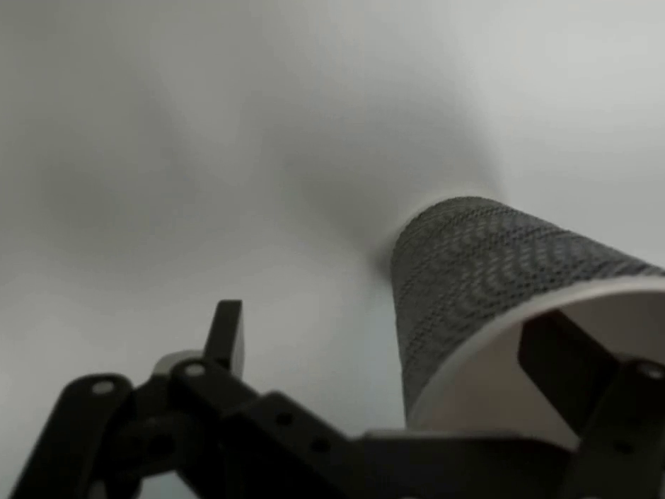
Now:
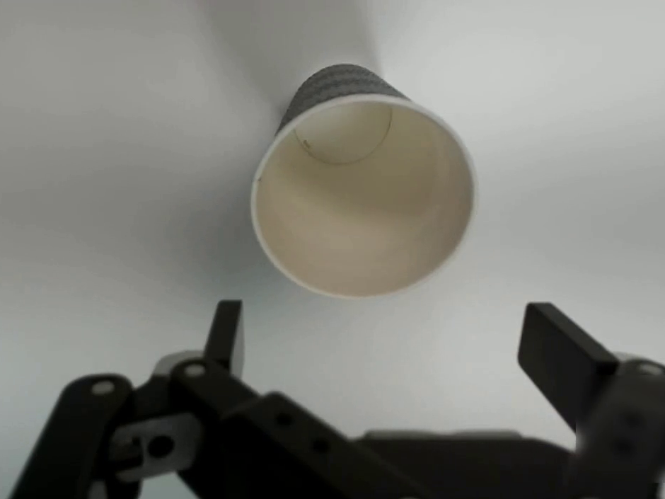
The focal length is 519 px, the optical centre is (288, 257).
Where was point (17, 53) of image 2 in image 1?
[47, 221]
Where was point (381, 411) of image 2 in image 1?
out of view
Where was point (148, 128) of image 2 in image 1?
[209, 296]
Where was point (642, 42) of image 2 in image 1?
out of view
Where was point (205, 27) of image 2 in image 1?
[280, 170]
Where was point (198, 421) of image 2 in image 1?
on the gripper
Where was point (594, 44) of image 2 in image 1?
out of view
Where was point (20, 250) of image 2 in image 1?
hidden
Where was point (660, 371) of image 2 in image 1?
on the gripper
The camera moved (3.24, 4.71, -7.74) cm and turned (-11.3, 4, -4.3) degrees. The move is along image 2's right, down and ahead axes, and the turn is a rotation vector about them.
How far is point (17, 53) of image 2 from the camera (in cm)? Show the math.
Match in image 1: (47, 221)
Lens distortion: small
Without the rotation = (47, 221) rotated by (11.3, -4, 4.3) degrees = (-1, 91)
Parallax in y = 91 - 53 = 38 px
Pixels from centre = 91 - 257 = -166 px
Depth = (focal length · move down - pixels from centre · move ahead) / parallax = (519 · 4.71 - (-166) · (-7.74)) / 38 = (2444.49 - 1284.84) / 38 = 1159.65 / 38 = 30.5 cm
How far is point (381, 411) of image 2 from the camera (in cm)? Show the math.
Match in image 1: out of view, so can't triangulate
Estimated depth ≈ 45.6 cm
